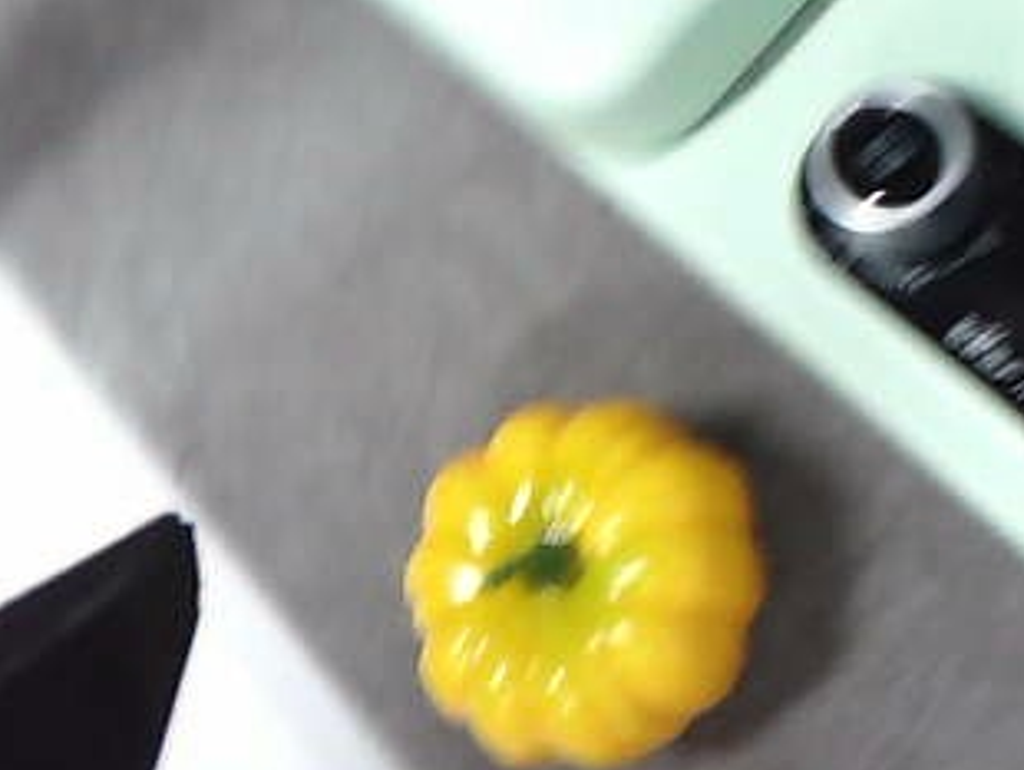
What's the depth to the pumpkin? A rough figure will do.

32 cm

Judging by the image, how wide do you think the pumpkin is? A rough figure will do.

8 cm

